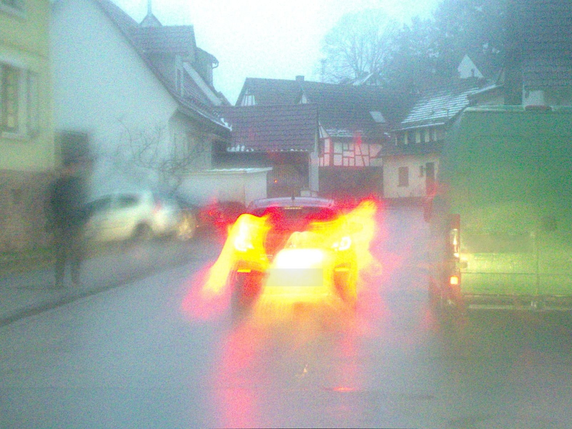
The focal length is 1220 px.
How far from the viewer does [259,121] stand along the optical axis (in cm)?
6049

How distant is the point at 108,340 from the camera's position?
42.2ft

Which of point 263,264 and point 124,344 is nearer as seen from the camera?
point 124,344

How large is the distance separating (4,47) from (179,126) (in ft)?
65.8

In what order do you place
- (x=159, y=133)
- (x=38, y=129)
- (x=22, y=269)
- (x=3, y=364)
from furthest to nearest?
(x=159, y=133) > (x=38, y=129) > (x=22, y=269) > (x=3, y=364)

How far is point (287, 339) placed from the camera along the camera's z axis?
1471 centimetres

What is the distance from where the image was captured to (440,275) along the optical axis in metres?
12.9

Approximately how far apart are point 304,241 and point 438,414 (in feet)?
20.6

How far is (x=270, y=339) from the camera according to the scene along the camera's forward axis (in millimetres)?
14755

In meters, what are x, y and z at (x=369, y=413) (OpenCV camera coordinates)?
(0.59, 1.39, 8.59)

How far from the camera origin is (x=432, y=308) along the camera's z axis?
507 inches

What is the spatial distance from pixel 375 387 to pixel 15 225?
1885cm

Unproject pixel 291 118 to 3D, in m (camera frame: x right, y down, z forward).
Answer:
(0.27, -4.72, 60.36)

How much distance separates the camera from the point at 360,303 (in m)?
14.7

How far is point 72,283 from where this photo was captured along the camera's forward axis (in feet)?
62.0

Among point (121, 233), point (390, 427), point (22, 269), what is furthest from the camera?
point (121, 233)

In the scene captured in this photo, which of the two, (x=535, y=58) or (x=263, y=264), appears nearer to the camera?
(x=263, y=264)

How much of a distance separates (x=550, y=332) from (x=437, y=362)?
244 centimetres

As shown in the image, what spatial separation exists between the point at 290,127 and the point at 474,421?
170 ft

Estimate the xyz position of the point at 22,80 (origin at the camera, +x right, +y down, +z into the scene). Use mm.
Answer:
(-6100, -3071, 28450)

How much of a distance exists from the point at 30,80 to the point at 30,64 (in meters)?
0.46

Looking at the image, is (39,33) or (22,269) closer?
(22,269)

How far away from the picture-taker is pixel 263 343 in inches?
577
